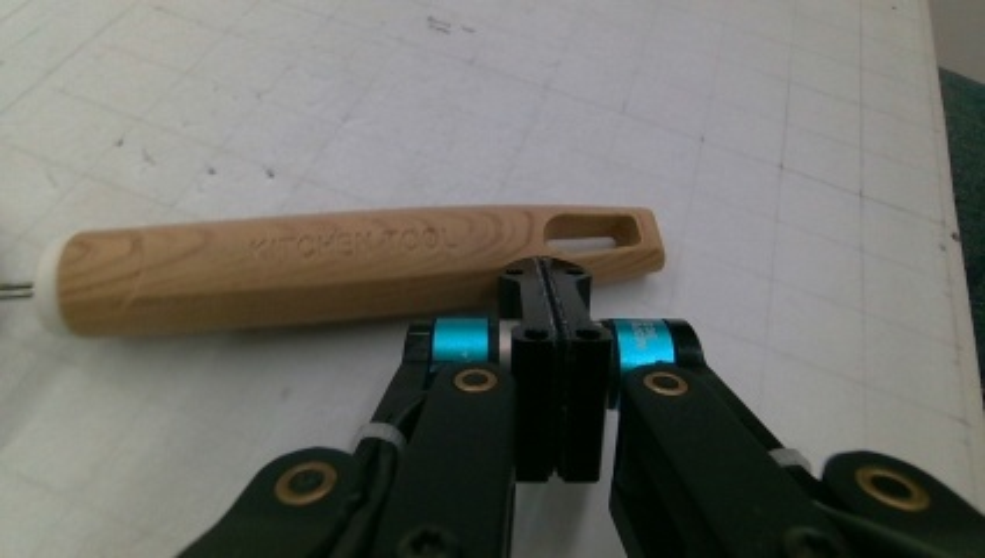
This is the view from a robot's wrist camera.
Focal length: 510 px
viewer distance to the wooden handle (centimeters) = 10.0
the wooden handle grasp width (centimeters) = 2.1
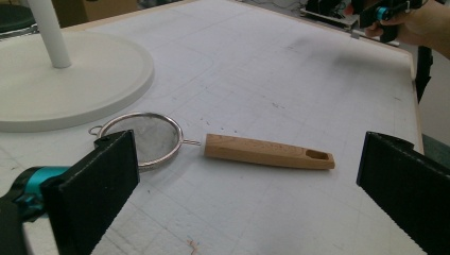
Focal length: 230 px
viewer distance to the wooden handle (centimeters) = 19.7
